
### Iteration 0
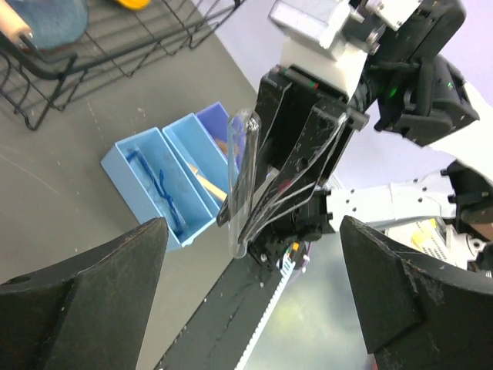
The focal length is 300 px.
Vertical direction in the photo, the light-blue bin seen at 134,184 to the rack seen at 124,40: up.
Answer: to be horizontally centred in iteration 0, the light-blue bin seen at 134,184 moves right.

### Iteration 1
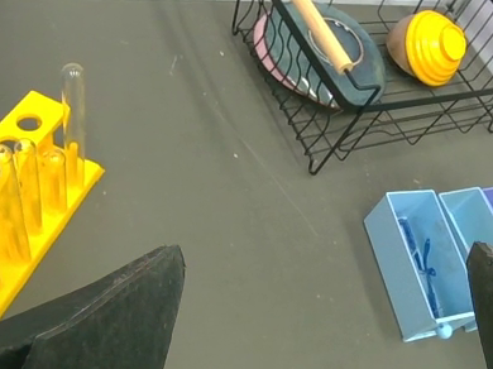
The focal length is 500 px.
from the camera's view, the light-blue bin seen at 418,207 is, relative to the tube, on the right.
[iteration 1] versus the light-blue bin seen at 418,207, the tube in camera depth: closer
